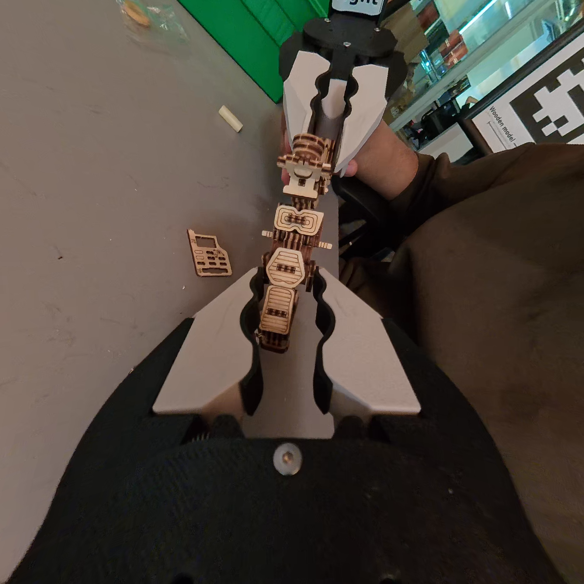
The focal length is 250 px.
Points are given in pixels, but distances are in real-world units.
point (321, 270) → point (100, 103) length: 199 millimetres
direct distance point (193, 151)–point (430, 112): 4724 millimetres
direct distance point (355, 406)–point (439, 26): 6034 millimetres
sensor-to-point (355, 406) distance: 66 millimetres
